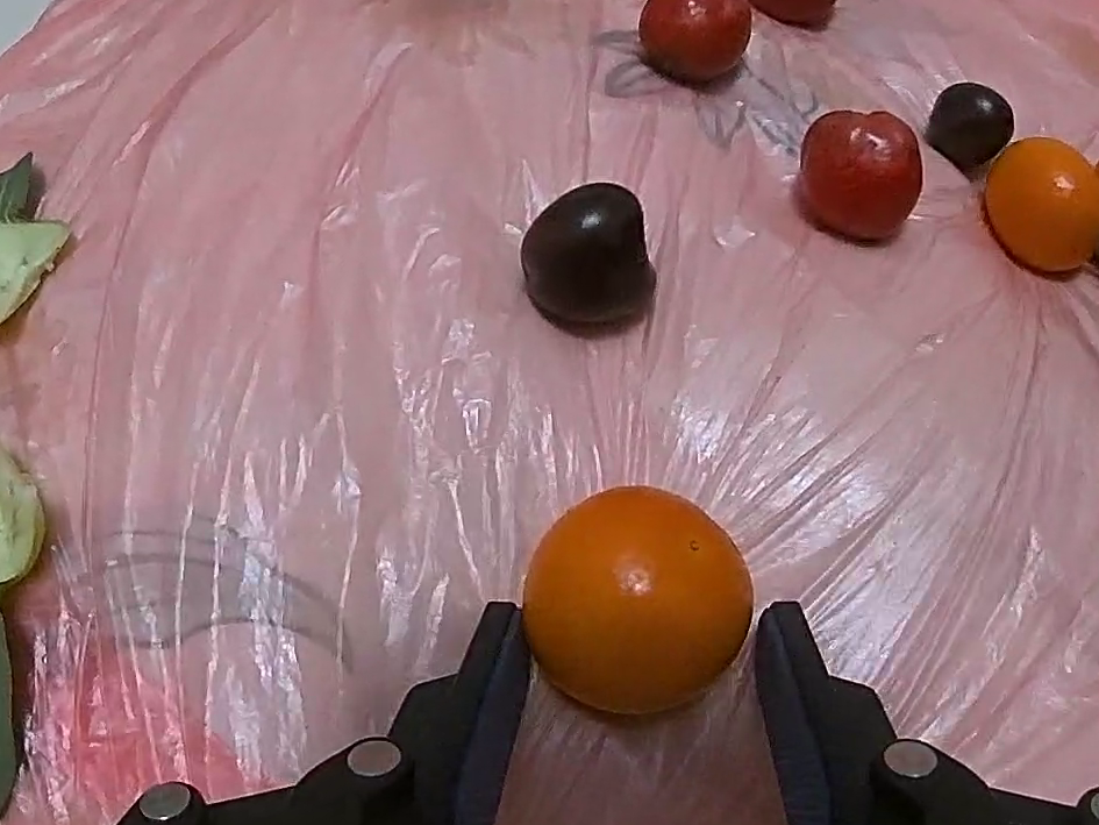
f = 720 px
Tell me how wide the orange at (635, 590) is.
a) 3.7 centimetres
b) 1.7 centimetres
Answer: a
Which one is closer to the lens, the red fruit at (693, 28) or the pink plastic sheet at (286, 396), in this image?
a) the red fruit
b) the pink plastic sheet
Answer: b
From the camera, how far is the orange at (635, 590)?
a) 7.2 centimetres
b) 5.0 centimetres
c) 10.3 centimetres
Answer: c
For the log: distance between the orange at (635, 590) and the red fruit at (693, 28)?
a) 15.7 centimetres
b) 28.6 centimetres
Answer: a
